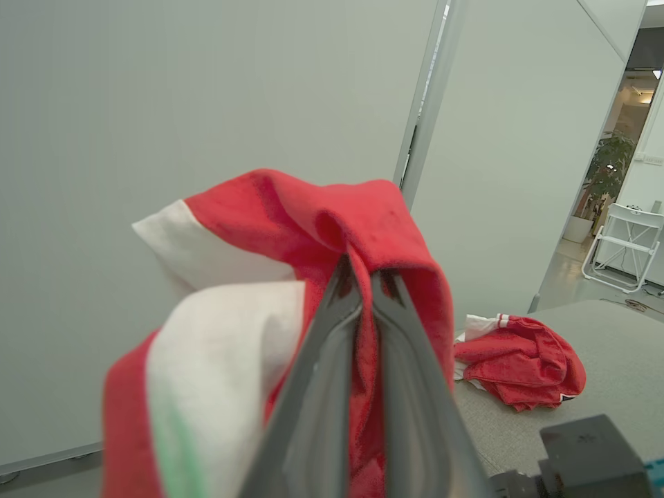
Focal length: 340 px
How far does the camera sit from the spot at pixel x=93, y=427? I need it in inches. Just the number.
23.0
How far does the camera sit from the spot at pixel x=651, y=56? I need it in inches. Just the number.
123.5
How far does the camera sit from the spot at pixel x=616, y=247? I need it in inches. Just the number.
132.9
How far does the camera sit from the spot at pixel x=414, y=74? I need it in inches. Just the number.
26.5
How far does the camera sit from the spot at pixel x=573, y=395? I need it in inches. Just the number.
16.6
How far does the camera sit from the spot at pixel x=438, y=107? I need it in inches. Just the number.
29.2
